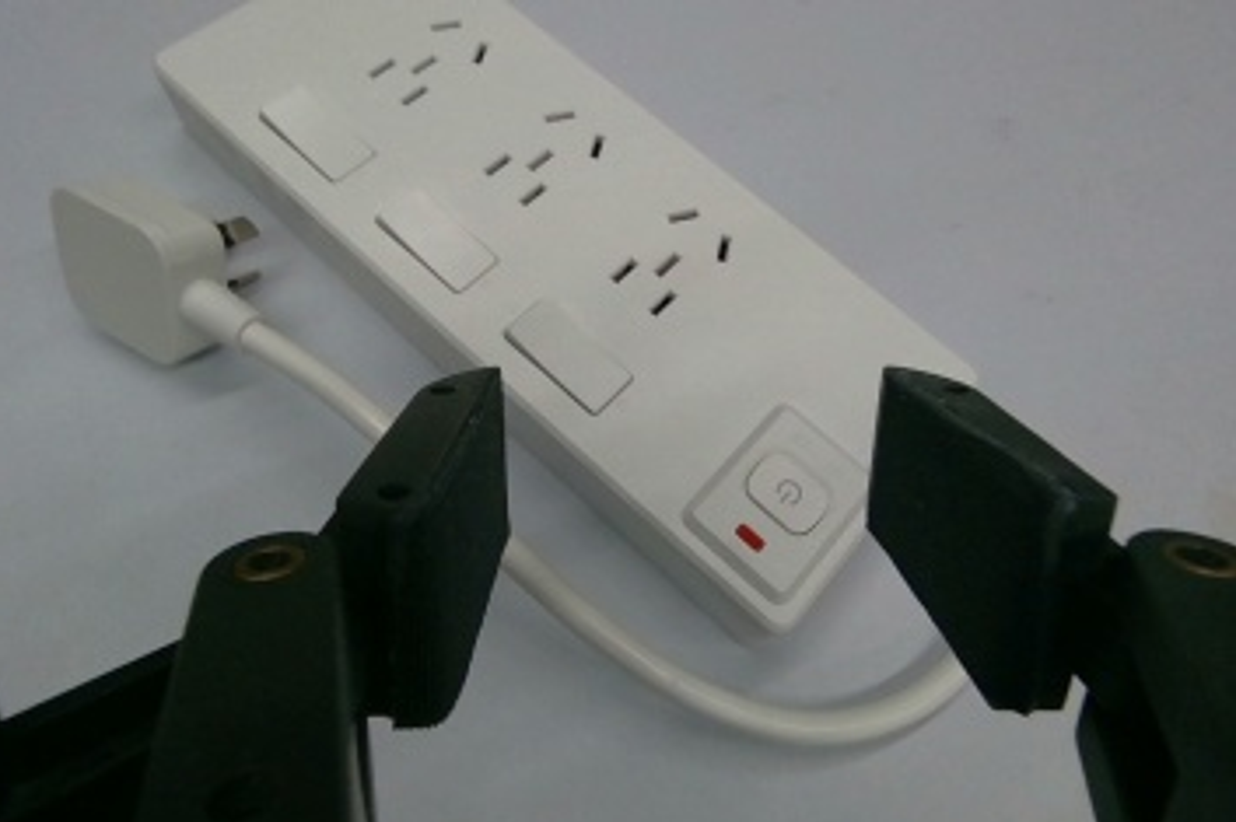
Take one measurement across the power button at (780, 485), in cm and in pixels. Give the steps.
True span: about 1.8 cm
Edges: (758, 463), (817, 522)
Span in pixels = sqrt((817 - 758)^2 + (522 - 463)^2) = 83 px
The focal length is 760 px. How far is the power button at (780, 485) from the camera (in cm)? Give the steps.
Depth = focal length * true span / span in pixels = 760 * 1.8 / 83 = 16.5 cm
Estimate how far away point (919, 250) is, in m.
0.230
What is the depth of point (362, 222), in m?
0.185
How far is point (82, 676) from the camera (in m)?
0.163
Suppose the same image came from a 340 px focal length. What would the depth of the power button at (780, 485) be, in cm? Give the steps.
Depth = focal length * true span / span in pixels = 340 * 1.8 / 83 = 7.4 cm
